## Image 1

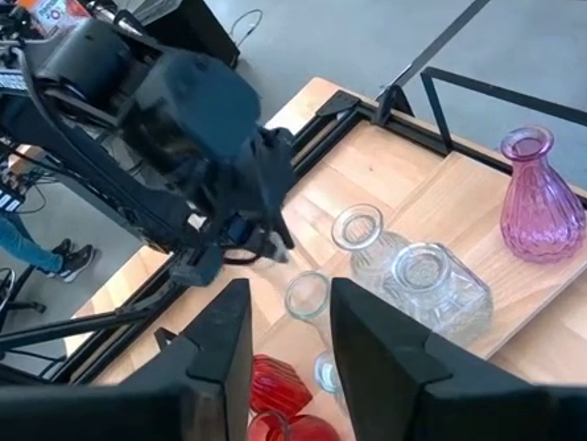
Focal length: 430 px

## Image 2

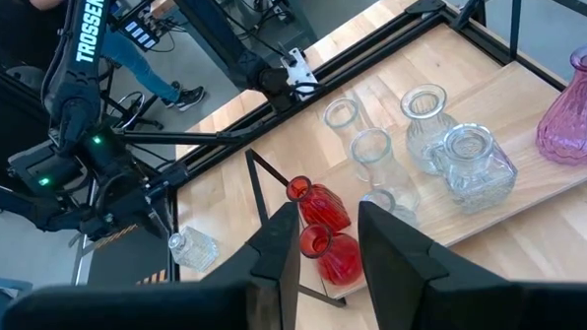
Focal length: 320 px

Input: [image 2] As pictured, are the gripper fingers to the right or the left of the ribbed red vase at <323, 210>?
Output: left
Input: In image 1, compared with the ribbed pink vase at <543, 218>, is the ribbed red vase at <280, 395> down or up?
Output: down
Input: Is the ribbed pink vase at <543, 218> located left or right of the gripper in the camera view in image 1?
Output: right
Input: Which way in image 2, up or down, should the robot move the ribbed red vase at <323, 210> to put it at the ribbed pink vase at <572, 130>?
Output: up
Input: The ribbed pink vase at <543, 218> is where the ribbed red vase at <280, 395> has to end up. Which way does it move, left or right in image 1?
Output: right
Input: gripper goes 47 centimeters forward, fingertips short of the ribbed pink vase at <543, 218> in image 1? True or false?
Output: false
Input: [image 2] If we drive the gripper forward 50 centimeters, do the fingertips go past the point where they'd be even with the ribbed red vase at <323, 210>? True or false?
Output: true
